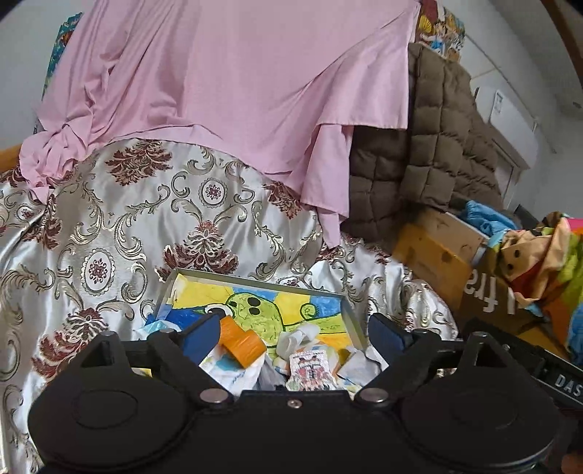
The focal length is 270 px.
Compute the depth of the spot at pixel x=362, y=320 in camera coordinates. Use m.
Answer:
0.511m
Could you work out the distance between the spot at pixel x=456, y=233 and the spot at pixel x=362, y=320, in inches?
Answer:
13.1in
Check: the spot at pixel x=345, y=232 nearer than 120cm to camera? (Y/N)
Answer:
Y
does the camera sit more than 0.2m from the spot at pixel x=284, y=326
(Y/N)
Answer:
Y
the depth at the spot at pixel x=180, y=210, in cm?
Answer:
51.3cm
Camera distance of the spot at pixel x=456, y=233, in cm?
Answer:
59.4cm
